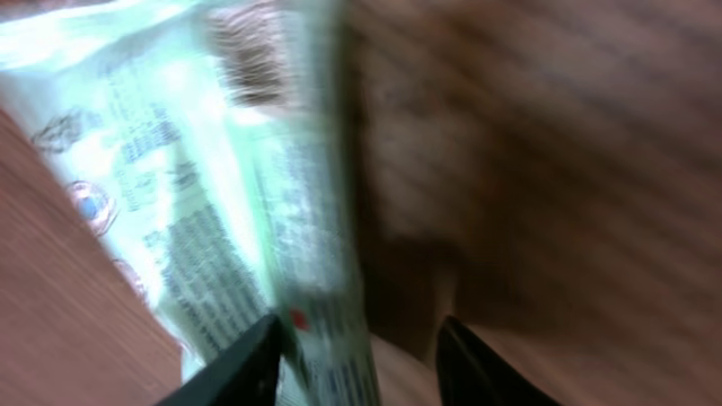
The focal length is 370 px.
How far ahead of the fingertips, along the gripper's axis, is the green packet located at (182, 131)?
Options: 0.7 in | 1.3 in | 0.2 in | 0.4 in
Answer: 1.3 in
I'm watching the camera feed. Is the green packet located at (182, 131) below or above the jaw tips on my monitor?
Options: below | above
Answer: above
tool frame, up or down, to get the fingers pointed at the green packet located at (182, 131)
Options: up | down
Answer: up
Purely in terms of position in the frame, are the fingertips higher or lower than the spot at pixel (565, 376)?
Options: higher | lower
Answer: higher
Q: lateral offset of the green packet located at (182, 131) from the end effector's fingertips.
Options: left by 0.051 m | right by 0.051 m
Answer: left by 0.051 m
